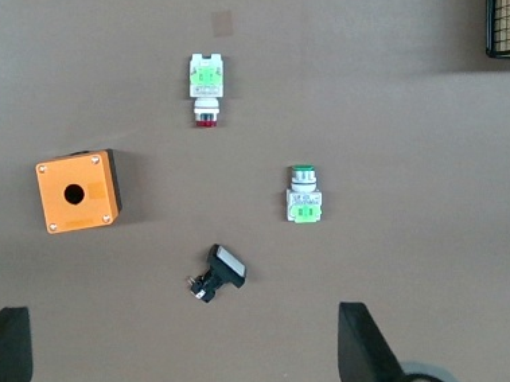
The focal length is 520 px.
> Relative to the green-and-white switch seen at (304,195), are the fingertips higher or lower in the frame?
lower
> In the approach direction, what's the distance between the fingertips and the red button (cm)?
43.3 cm
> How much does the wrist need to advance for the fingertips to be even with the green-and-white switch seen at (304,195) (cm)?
42.9 cm
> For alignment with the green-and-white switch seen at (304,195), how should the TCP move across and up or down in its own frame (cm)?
right: 10.6 cm, down: 6.2 cm
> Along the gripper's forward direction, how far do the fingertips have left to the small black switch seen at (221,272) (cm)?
41.9 cm
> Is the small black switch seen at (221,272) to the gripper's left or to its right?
right
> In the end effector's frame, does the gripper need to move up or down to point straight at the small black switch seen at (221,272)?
down
